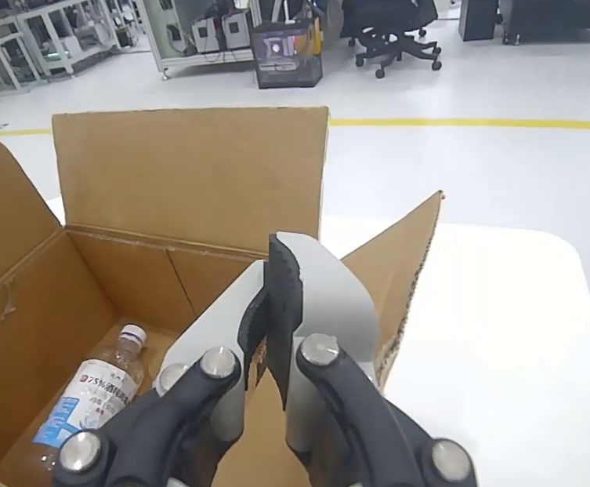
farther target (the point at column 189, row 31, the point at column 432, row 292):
The point at column 189, row 31.
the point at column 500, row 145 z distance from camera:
186.1 cm.
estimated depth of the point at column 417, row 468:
6.2 cm.
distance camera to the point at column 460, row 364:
39.0 cm.
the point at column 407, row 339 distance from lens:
42.3 cm.
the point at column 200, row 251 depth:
34.3 cm.
